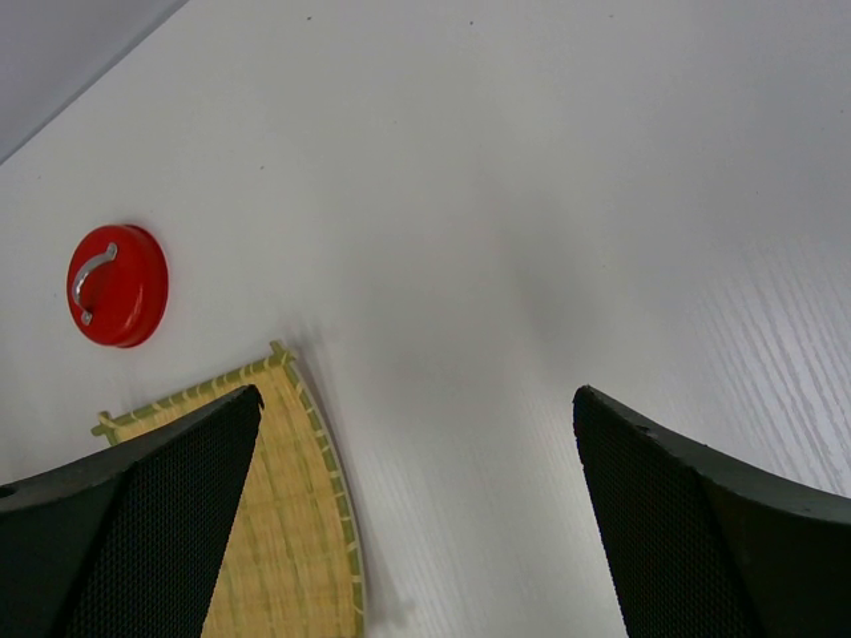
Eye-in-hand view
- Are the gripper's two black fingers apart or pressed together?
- The fingers are wide apart.
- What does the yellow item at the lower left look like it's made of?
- Woven bamboo or straw
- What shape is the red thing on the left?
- Round, like a shallow disc
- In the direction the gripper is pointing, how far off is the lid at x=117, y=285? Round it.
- ~22 centimetres.
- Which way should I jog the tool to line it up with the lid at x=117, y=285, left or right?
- Left.
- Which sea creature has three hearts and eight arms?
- An octopus
